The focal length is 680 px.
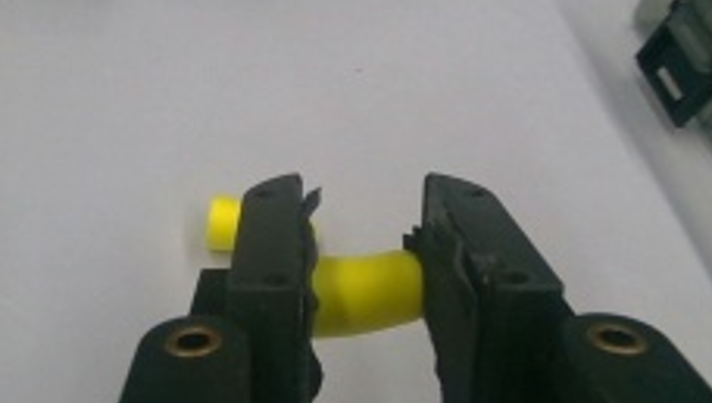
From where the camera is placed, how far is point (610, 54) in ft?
0.714

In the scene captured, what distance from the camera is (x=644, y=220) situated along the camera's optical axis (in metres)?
0.180

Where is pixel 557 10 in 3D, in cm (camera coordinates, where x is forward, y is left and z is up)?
(22.8, -6.6, 6.3)

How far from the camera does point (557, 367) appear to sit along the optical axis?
0.236 ft

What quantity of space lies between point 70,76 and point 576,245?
14.0 cm

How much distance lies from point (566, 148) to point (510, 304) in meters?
0.124

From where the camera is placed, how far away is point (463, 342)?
0.082m

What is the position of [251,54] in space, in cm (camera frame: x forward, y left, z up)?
(19.5, 3.1, 4.3)

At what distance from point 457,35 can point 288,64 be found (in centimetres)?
5.5

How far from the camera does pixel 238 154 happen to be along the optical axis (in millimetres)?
173

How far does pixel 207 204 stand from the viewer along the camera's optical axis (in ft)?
0.531

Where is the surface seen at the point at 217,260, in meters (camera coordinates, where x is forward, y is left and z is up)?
(0.154, 0.032, -0.014)

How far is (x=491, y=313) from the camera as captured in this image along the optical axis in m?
0.076

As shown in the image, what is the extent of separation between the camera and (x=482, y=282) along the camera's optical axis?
7.8cm

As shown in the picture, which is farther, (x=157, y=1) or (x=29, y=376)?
(x=157, y=1)

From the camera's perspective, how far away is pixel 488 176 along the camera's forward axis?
0.592 feet

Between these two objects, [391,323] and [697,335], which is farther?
[697,335]

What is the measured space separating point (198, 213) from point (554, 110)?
0.349 feet

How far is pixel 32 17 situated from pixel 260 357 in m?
0.161

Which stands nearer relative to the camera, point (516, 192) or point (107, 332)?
point (107, 332)

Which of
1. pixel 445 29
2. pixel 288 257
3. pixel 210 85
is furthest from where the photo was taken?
pixel 445 29

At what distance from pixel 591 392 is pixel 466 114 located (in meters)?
0.136

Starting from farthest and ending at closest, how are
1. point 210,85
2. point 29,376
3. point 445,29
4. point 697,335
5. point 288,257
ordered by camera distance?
point 445,29, point 210,85, point 697,335, point 29,376, point 288,257
